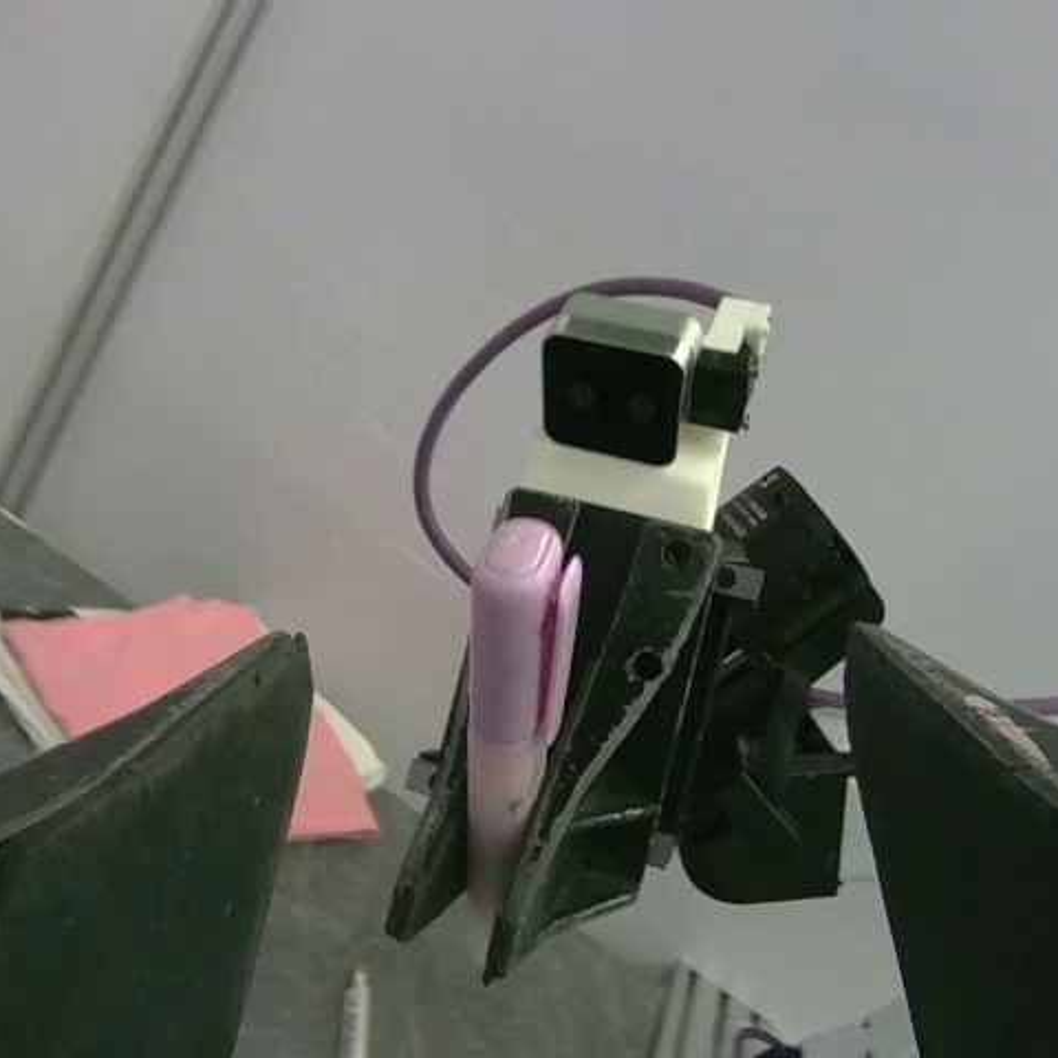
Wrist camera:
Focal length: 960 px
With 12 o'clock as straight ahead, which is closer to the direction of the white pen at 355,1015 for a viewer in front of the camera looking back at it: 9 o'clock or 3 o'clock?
3 o'clock

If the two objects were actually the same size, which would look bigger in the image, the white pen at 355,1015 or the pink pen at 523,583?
the pink pen

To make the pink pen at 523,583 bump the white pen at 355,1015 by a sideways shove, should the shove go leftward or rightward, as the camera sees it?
leftward

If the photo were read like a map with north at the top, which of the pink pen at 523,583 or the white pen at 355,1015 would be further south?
the white pen

